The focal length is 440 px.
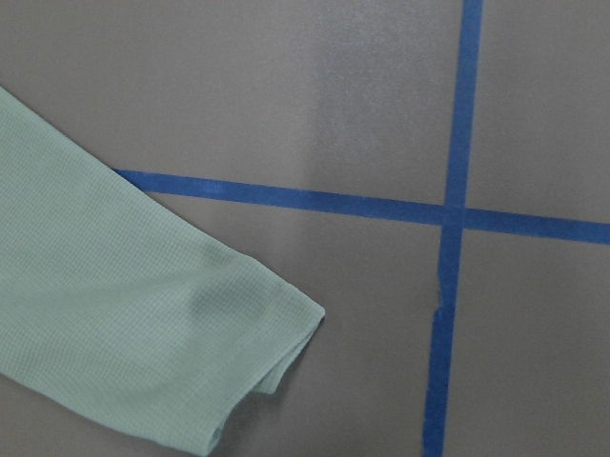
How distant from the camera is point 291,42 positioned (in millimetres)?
235

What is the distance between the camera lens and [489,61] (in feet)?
0.74

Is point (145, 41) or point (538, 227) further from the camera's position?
point (145, 41)

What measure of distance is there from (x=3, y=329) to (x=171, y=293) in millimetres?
88

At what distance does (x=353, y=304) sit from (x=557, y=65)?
0.16 metres

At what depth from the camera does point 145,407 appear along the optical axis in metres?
0.21

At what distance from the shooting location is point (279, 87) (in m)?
0.23

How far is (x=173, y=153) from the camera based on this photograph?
0.760ft

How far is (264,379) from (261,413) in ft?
0.07

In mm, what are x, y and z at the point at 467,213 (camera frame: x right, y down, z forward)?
(79, -7, 216)

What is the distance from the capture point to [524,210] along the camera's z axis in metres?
0.21

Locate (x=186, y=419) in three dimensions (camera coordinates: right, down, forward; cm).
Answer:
(-5.6, 9.0, 20.6)

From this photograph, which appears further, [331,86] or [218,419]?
[331,86]

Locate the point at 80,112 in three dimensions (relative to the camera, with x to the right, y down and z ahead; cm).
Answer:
(-12.2, -6.2, 23.8)

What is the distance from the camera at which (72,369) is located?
21.8 centimetres

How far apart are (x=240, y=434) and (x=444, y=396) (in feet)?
0.32

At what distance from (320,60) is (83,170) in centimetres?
13.7

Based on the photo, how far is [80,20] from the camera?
0.24 meters

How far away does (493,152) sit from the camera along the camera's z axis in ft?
0.72

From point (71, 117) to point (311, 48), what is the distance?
13.5cm

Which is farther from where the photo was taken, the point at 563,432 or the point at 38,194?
the point at 38,194
